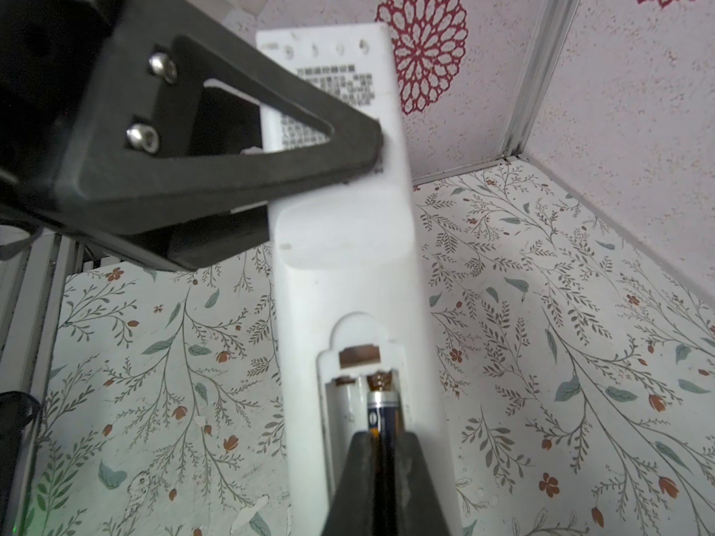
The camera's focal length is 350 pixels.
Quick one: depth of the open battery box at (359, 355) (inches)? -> 4.0 in
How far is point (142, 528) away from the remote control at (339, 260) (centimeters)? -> 29.5 cm
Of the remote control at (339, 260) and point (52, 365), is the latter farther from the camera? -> Yep
